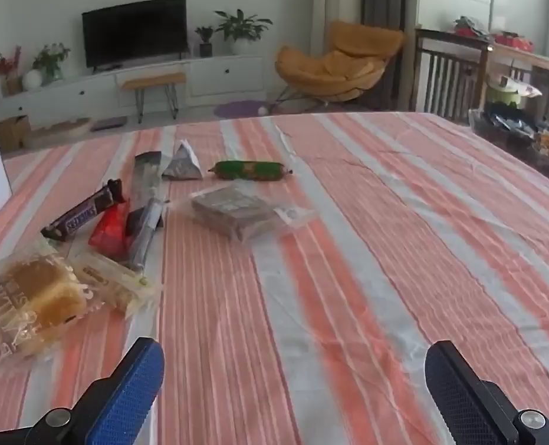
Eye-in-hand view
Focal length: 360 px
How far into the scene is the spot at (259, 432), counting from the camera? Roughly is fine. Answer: 7 inches.
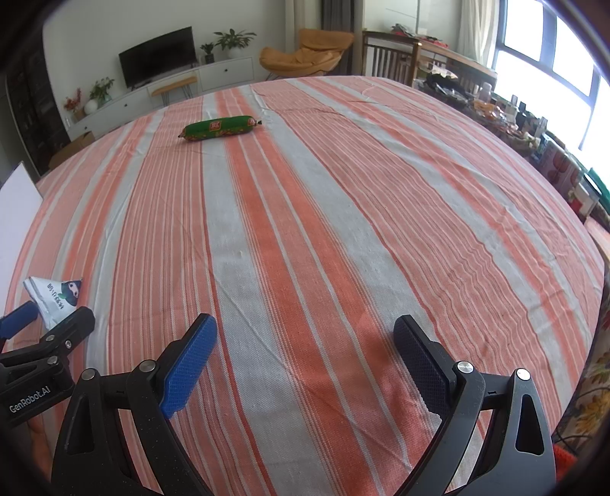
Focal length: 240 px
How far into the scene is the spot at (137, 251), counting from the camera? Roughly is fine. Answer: 6 inches.
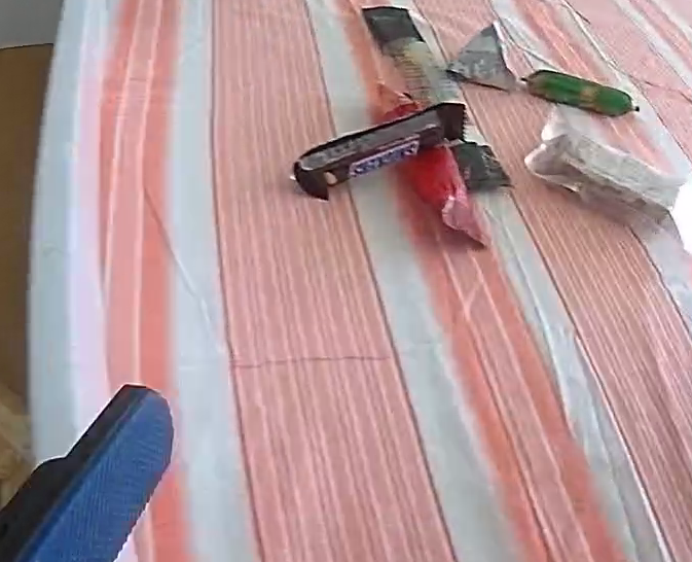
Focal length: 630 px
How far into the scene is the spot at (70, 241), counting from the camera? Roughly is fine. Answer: 8 inches.
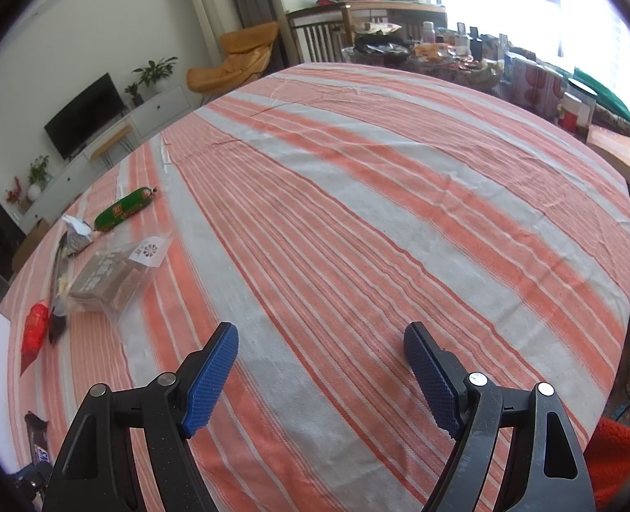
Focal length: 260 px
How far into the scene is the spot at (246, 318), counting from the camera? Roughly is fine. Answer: 6 inches.
